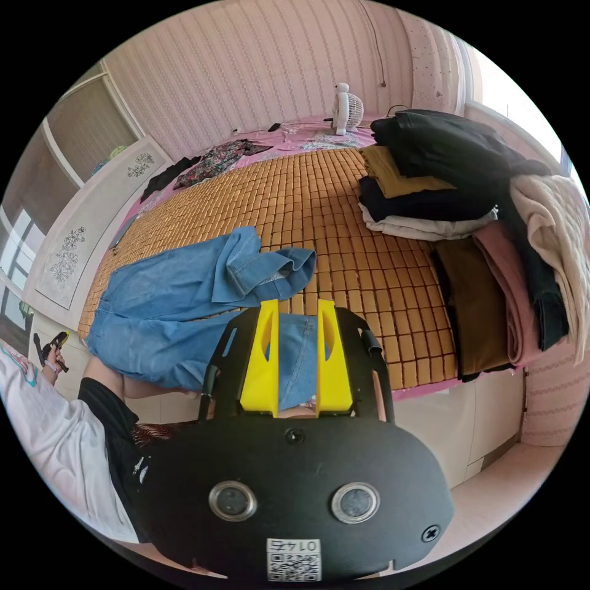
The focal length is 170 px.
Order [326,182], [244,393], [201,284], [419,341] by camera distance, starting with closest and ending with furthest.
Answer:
1. [244,393]
2. [419,341]
3. [201,284]
4. [326,182]

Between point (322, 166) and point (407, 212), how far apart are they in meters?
0.399

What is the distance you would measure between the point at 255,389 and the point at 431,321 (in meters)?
0.293

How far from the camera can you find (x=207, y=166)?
0.658m

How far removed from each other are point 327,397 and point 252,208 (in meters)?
0.518

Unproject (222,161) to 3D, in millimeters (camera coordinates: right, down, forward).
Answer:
(-382, -722, 672)

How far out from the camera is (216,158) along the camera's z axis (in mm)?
660

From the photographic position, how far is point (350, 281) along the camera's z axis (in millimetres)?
292

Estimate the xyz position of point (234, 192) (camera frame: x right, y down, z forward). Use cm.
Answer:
(-22.5, -39.7, 53.5)

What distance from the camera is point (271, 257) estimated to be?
1.048ft

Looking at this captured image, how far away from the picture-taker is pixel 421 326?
234 millimetres

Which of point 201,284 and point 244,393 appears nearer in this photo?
point 244,393

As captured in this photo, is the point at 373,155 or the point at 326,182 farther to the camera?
the point at 326,182

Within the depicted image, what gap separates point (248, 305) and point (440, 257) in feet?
1.209

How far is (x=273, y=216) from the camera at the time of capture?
41.3 centimetres

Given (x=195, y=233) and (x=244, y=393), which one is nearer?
(x=244, y=393)

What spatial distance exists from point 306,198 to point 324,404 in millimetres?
483

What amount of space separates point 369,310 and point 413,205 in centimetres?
20.6

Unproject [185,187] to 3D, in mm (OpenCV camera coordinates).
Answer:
(-617, -638, 727)

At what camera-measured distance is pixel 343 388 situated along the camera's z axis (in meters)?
0.063

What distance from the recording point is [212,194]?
577mm

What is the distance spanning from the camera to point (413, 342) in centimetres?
22.9

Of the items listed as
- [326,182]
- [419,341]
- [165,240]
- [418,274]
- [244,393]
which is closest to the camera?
[244,393]
